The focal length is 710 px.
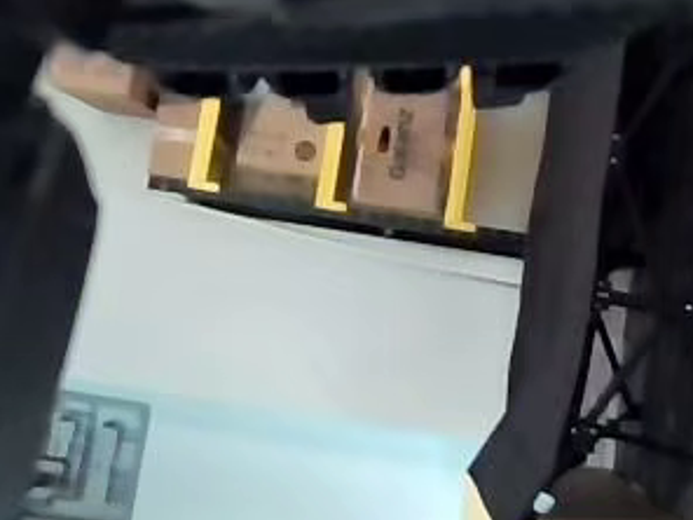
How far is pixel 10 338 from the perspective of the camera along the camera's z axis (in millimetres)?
66

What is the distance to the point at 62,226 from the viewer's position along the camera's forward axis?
0.069 m

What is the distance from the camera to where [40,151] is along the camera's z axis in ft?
0.214

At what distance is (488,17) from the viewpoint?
6.7 cm

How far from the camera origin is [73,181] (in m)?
0.070
